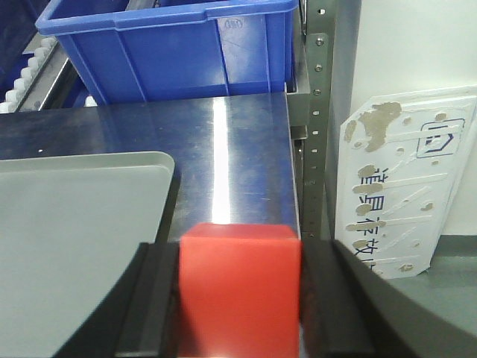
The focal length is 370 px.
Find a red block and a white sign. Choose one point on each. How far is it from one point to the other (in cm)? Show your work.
Red block: pixel (238, 268), depth ≈ 9.7 cm
White sign: pixel (395, 186), depth ≈ 89.3 cm
Difference in the image plane ≈ 37.6 cm
Depth difference = 89.3 − 9.7 = 79.6 cm
Distance = √(difference in the image plane² + depth difference²) = √(37.6² + 79.6²) = 88.0 cm
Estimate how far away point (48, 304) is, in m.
0.33
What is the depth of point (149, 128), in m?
0.52
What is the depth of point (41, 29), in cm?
48.8
